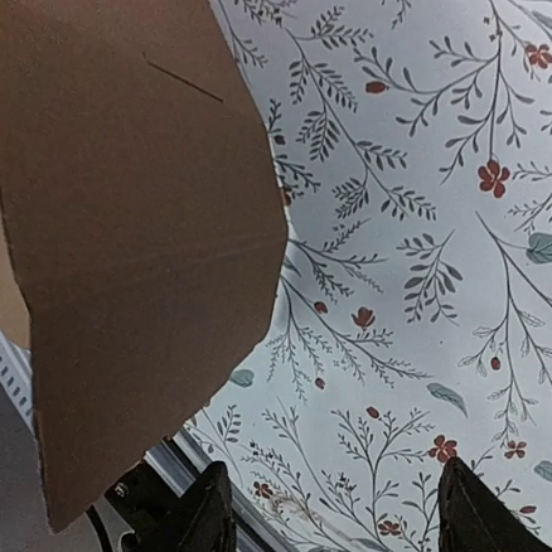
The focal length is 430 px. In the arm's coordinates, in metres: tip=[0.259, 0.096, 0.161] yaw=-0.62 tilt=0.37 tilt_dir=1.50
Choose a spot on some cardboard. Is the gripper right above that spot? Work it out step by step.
Cardboard: pixel (93, 124)
Spot straight below the gripper: (385, 322)
Error right in the picture ≈ -0.052 m
Error up in the picture ≈ 0.085 m
Picture right, in the arm's axes = (cos(yaw), sin(yaw)) = (cos(-0.62), sin(-0.62)) = (0.814, -0.581)
Picture up, in the arm's axes = (-sin(yaw), cos(yaw)) = (0.581, 0.814)
Move = error right · picture right + error up · picture up = -0.052 · (0.814, -0.581) + 0.085 · (0.581, 0.814) = (0.007, 0.099) m
New position = tip + move = (0.259, 0.096) + (0.007, 0.099) = (0.266, 0.195) m
Length of the move = √(0.007² + 0.099²) = 0.099 m
Lined up (within 0.02 m)? 0.099 ≥ 0.02, so no
